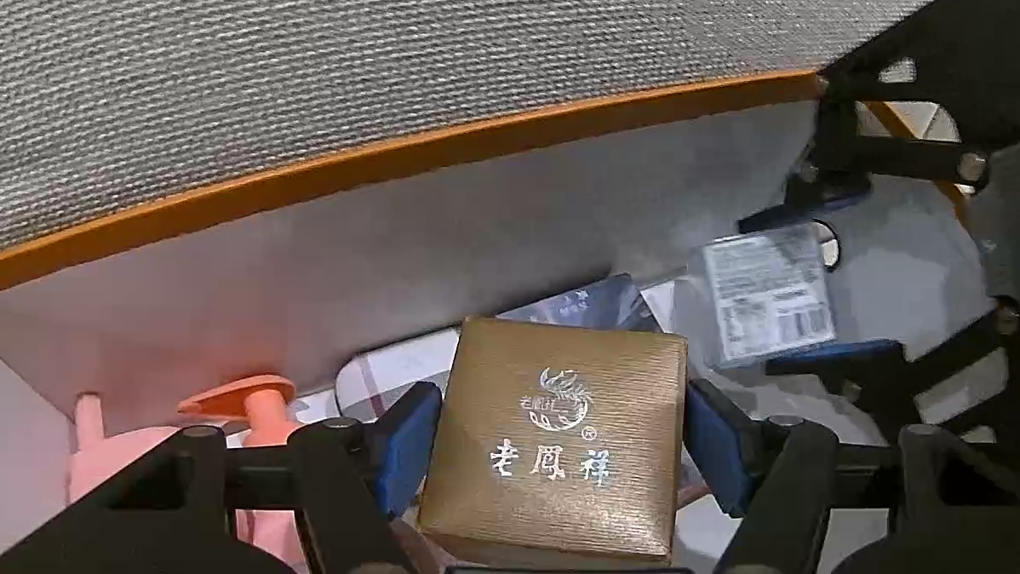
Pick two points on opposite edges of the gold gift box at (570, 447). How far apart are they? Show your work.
Actual size ≈ 5.1 cm
Opposite edges: (436, 435), (679, 457)
Size in the image = √((679 - 436)² + (457 - 435)²) = 244 px
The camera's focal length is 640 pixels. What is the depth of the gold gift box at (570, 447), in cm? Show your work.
Distance from the camera = focal length × actual size / size in the image = 640 × 5.1 / 244 = 13.4 cm
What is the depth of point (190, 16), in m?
0.140
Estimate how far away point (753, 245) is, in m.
0.226
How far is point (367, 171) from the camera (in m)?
0.163
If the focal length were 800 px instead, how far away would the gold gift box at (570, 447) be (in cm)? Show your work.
Distance from the camera = focal length × actual size / size in the image = 800 × 5.1 / 244 = 16.7 cm
